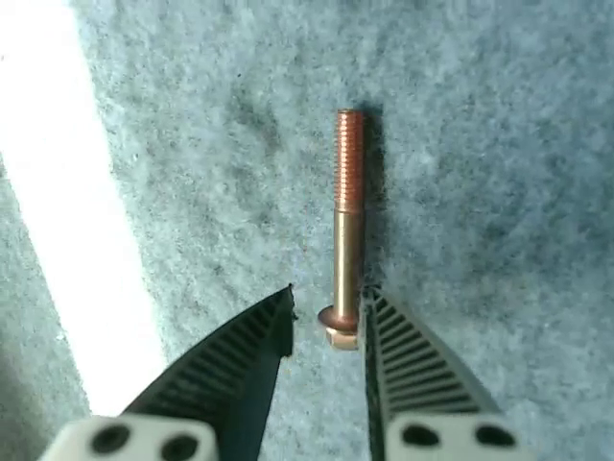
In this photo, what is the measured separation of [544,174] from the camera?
0.363 feet

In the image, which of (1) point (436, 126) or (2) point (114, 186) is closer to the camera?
(1) point (436, 126)

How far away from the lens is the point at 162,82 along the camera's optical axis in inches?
6.27

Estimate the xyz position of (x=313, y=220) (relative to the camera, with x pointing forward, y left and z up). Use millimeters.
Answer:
(147, -2, 4)

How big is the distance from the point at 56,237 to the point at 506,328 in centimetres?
21.3

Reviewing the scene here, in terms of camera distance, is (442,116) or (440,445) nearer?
(440,445)

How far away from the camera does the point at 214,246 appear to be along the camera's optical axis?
0.566ft

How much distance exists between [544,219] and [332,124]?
0.213 ft

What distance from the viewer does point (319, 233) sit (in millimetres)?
148

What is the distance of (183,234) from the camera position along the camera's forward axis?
0.587ft

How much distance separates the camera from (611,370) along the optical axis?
117mm

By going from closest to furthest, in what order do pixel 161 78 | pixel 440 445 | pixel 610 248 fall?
pixel 440 445, pixel 610 248, pixel 161 78

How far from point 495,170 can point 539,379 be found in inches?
2.49

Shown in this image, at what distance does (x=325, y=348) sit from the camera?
16.2 cm

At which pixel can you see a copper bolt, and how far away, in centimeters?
[346,221], 13.3 centimeters

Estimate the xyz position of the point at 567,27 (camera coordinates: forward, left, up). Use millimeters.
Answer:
(99, -60, 47)

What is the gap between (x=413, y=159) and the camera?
125 mm

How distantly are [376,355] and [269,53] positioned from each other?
9.6 cm
